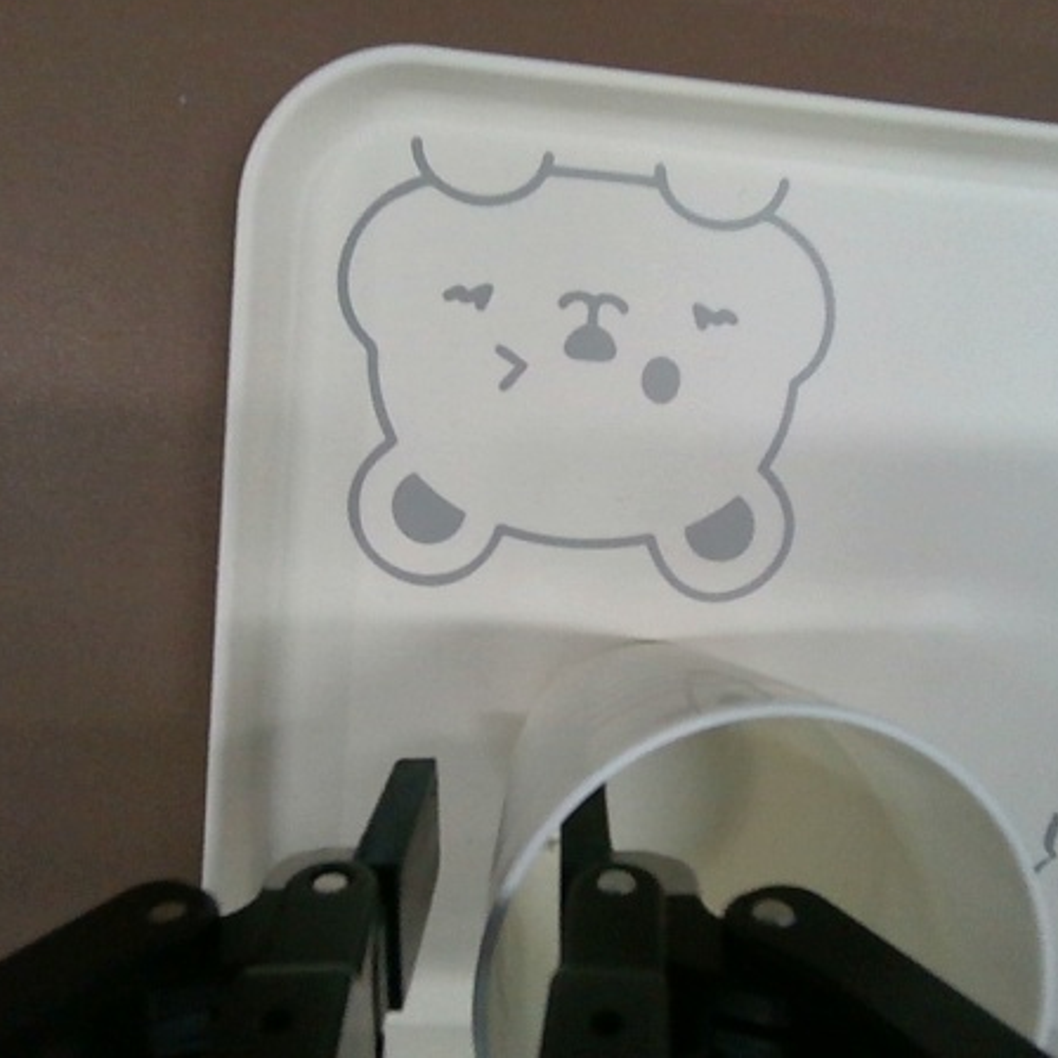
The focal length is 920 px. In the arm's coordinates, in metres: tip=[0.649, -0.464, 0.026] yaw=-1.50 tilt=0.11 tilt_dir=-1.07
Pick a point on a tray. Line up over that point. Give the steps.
Tray: pixel (893, 407)
Spot straight below the gripper: (495, 847)
Offset right in the image ≈ 0.089 m
Offset up in the image ≈ 0.080 m
Image right, in the arm's axes = (cos(yaw), sin(yaw)) = (cos(-1.50), sin(-1.50)) = (0.071, -0.997)
Image up, in the arm's axes = (-sin(yaw), cos(yaw)) = (0.997, 0.071)
Move = offset right × image right + offset up × image up = 0.089 × (0.071, -0.997) + 0.080 × (0.997, 0.071) = (0.086, -0.083) m
Target = tip + move = (0.649, -0.464) + (0.086, -0.083) = (0.735, -0.547) m
Length of the move = √(0.086² + (-0.083)²) = 0.120 m
Lined up before the move (within 0.02 m)? 0.120 ≥ 0.02, so no
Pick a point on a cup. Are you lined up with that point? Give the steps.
Cup: pixel (742, 775)
Spot straight below the gripper: (495, 847)
Offset right in the image ≈ 0.055 m
Offset up in the image ≈ 0.000 m
Image right, in the arm's axes = (cos(yaw), sin(yaw)) = (cos(-1.50), sin(-1.50)) = (0.071, -0.997)
Image up, in the arm's axes = (-sin(yaw), cos(yaw)) = (0.997, 0.071)
Move = offset right × image right + offset up × image up = 0.055 × (0.071, -0.997) + 0.000 × (0.997, 0.071) = (0.004, -0.055) m
Target = tip + move = (0.649, -0.464) + (0.004, -0.055) = (0.653, -0.519) m
Length of the move = √(0.004² + (-0.055)²) = 0.055 m
Lined up (within 0.02 m)? 0.055 ≥ 0.02, so no
